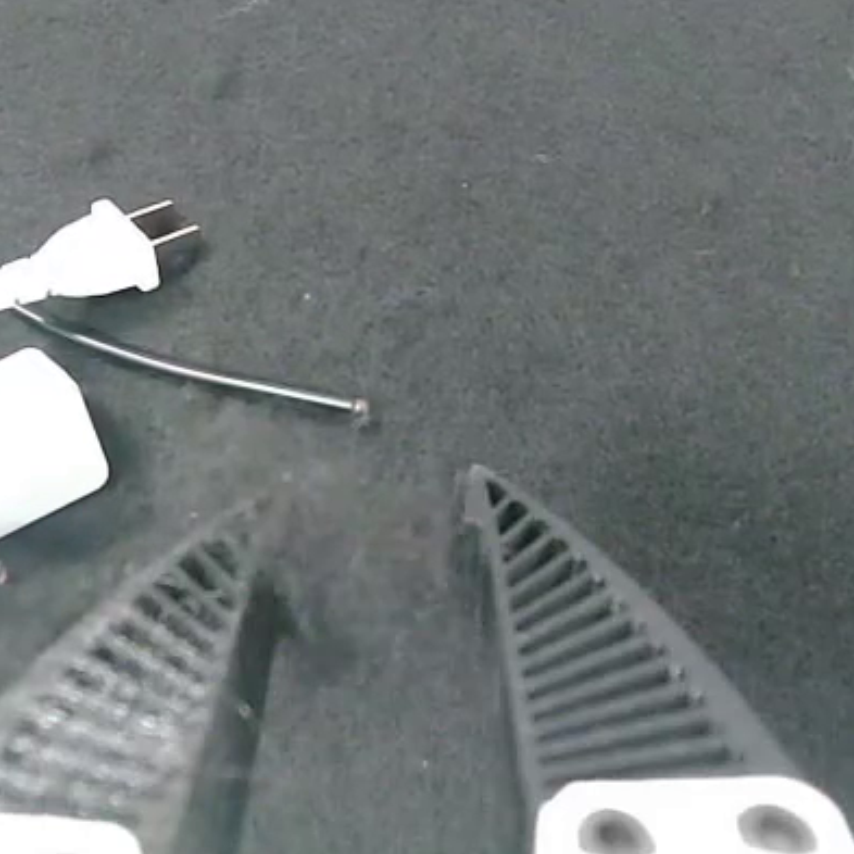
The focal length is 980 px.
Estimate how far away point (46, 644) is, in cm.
20.0
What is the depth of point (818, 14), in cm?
25.0
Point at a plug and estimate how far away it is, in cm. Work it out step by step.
Position in the image: (101, 255)
Endpoints: (80, 218), (91, 296)
Apparent size = sqrt((91 - 80)**2 + (296 - 218)**2) = 79 px
Real size ~ 1.8 cm
Depth = focal length * real size / apparent size = 980 * 1.8 / 79 = 22.3 cm
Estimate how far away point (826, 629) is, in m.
0.182
